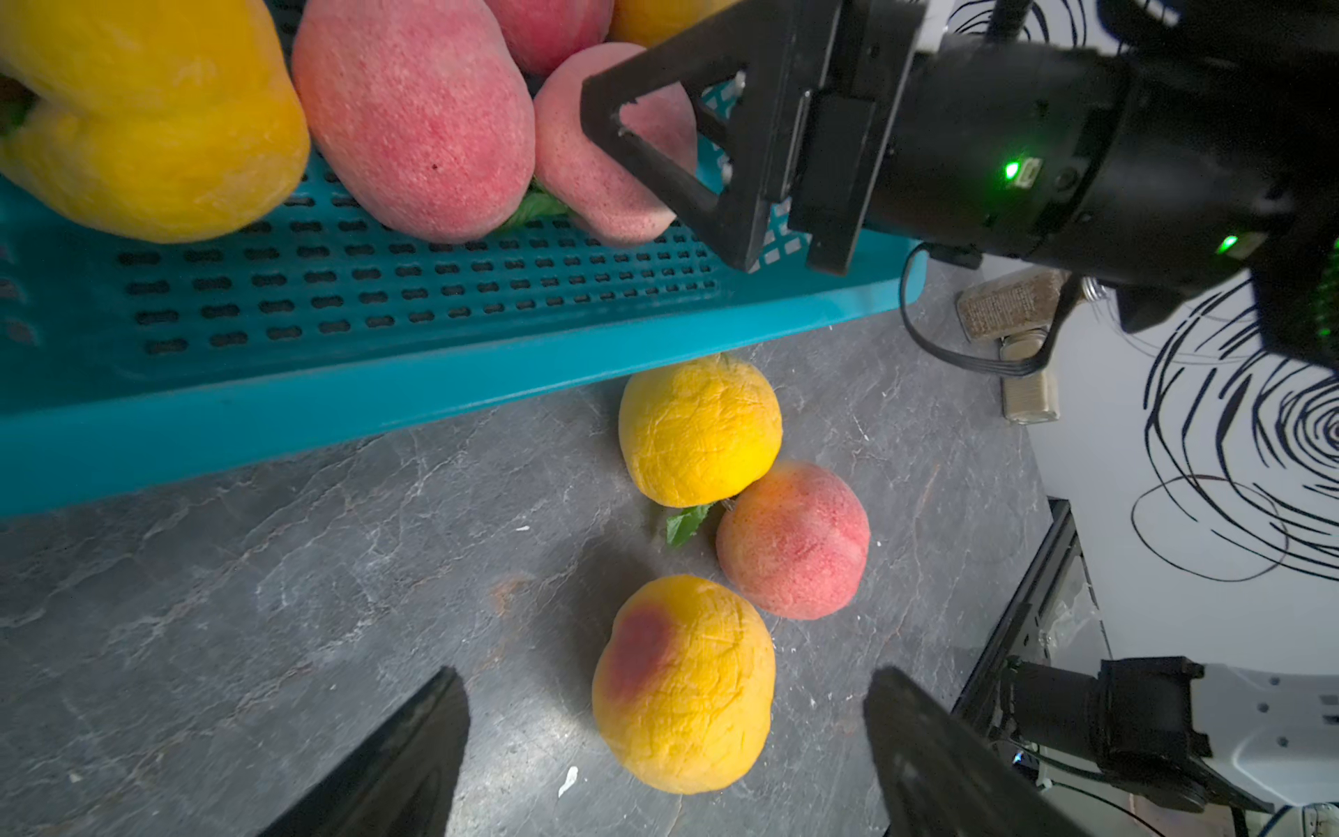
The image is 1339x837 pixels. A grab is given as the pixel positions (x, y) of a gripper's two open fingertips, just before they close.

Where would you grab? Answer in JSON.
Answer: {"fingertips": [[672, 805], [700, 561]]}

